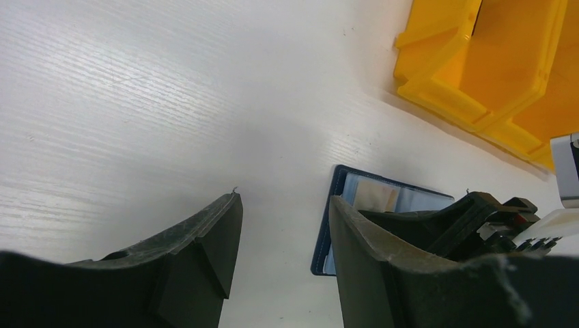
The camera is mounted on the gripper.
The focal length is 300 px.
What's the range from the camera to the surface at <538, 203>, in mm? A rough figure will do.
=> 449
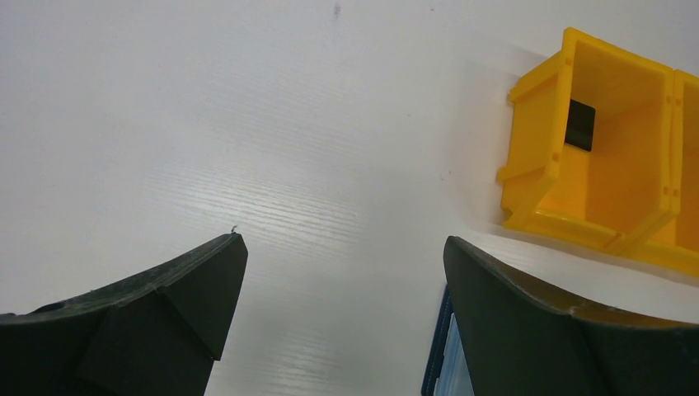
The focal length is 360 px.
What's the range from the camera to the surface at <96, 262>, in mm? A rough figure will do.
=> 271
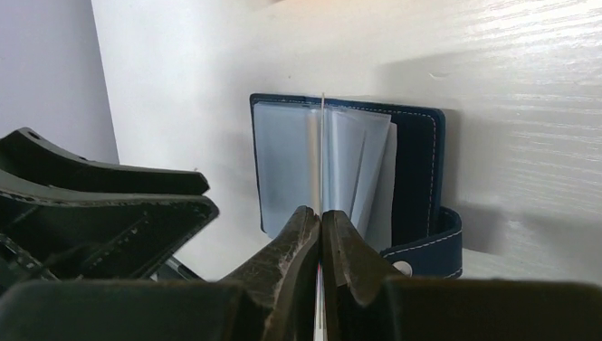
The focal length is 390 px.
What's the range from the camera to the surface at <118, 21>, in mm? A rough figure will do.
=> 503
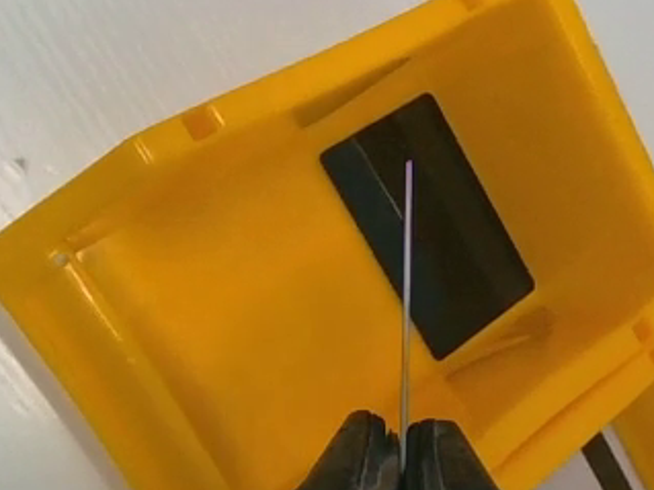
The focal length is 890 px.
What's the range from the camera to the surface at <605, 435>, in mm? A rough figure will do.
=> 340
